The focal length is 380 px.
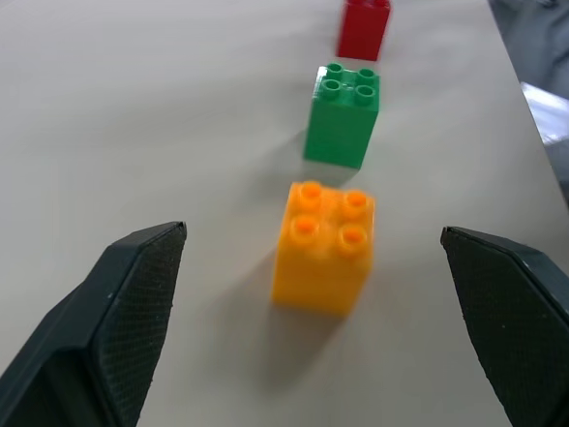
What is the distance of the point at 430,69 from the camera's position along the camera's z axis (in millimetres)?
266

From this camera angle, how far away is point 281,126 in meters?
0.22

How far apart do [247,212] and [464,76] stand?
19.3 cm

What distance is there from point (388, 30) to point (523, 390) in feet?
0.97

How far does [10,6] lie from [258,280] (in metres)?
0.32

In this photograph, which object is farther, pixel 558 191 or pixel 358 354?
pixel 558 191

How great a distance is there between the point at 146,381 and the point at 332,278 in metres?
0.07

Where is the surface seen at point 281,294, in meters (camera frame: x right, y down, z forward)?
(-0.001, 0.030, 0.142)

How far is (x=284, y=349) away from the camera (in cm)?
13.4

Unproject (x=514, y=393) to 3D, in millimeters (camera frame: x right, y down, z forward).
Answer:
(43, 34, 70)

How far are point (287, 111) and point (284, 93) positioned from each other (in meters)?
0.02

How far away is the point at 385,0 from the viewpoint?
25.6 centimetres

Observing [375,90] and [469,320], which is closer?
[469,320]

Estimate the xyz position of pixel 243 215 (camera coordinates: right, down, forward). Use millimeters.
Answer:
(-18, 1, 173)

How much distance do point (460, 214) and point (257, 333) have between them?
11.0cm

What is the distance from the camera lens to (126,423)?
0.217 ft

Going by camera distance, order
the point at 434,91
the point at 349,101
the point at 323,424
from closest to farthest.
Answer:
the point at 323,424 < the point at 349,101 < the point at 434,91

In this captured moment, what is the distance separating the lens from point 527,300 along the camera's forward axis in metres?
0.07

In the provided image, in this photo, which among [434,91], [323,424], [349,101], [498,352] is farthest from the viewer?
[434,91]

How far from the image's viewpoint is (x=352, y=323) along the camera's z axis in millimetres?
140

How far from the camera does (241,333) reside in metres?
0.14

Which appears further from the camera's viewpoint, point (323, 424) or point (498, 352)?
point (323, 424)

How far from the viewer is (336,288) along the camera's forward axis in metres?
0.13
